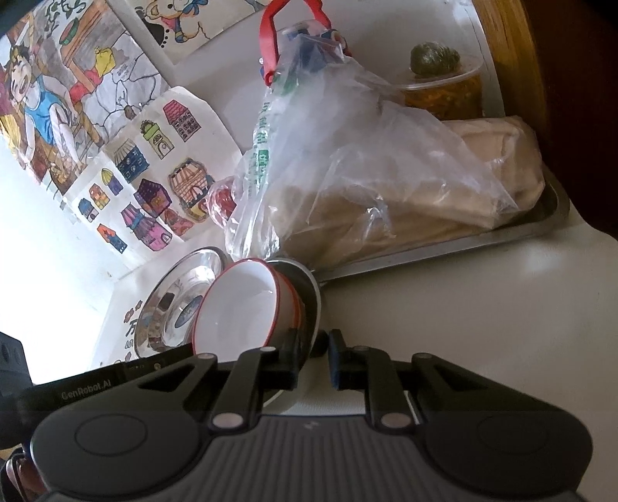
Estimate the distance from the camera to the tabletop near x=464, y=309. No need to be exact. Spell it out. seventeen centimetres
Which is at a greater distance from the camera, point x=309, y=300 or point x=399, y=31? point x=399, y=31
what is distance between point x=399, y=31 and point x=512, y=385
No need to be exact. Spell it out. thirty-eight centimetres
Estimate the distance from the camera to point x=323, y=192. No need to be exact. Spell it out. twenty-one centimetres
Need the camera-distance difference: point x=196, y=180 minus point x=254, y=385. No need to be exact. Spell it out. thirty-four centimetres
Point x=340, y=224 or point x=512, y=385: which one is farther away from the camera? point x=340, y=224
